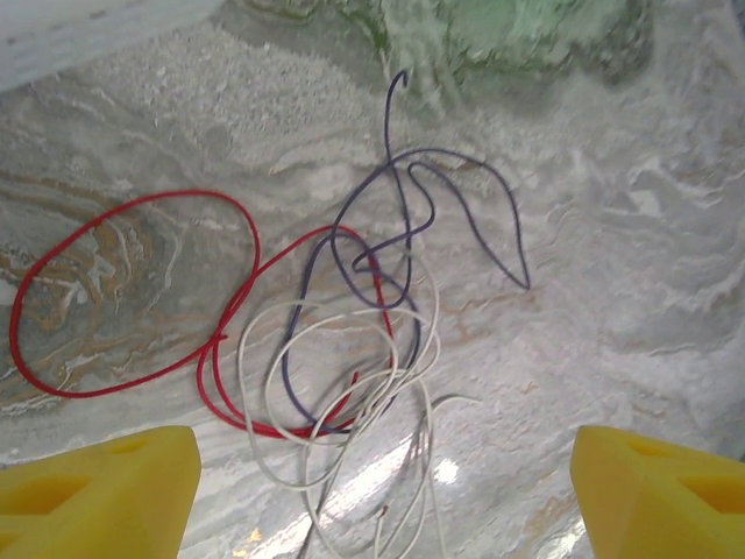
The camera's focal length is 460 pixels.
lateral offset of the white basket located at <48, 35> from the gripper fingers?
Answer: Left: 11.6 cm.
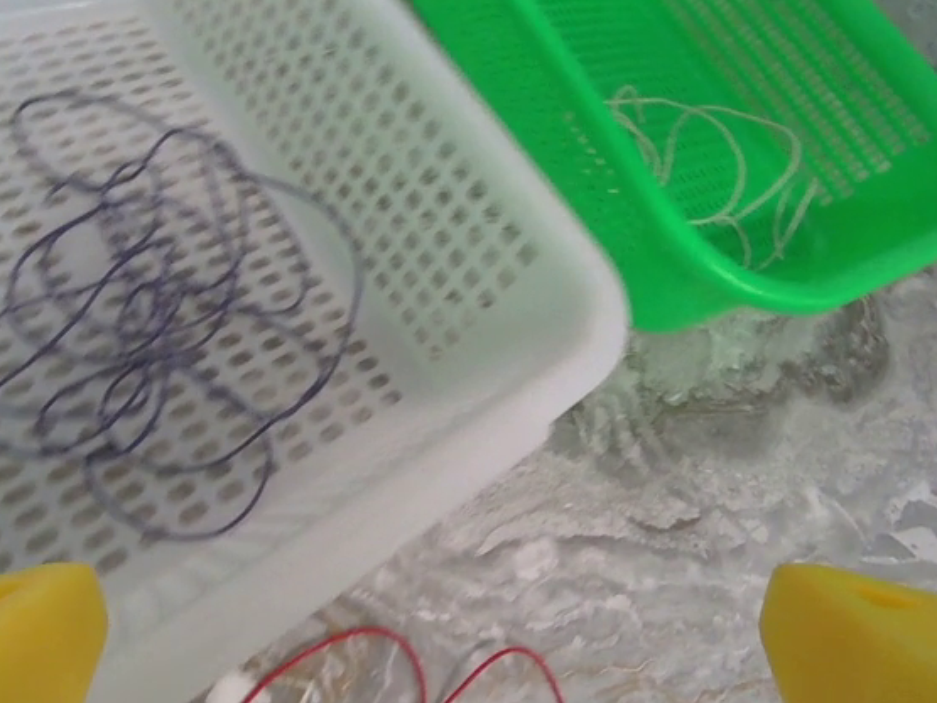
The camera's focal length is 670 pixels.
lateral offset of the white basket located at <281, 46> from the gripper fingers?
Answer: Left: 6.8 cm.
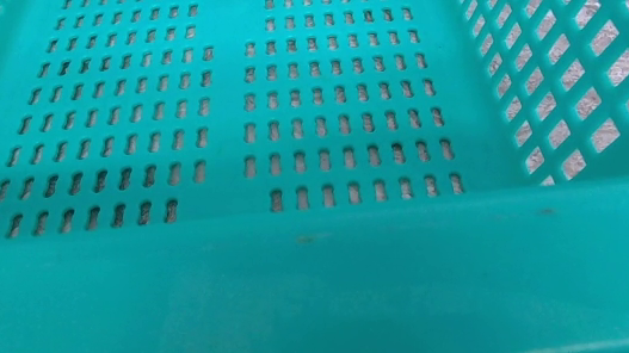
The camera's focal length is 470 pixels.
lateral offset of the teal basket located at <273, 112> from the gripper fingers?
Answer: Left: 2.3 cm.
